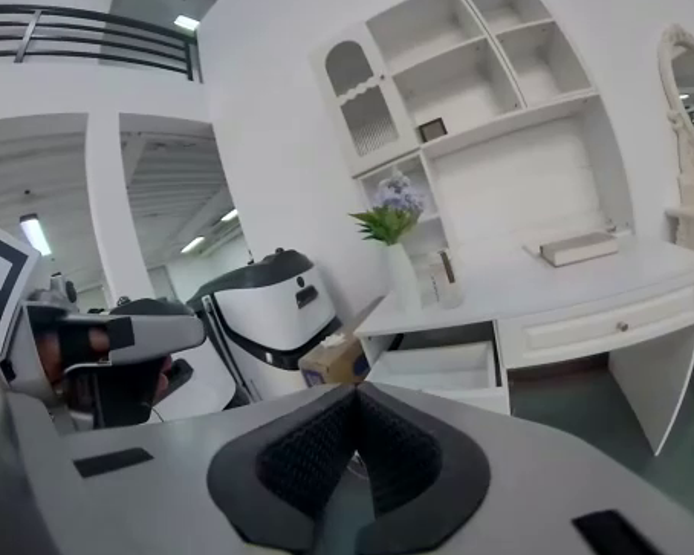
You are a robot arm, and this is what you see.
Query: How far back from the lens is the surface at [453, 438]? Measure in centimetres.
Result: 6.2
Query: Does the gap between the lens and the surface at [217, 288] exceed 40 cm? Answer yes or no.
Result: yes
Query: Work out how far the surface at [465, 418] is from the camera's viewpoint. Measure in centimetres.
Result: 7.3
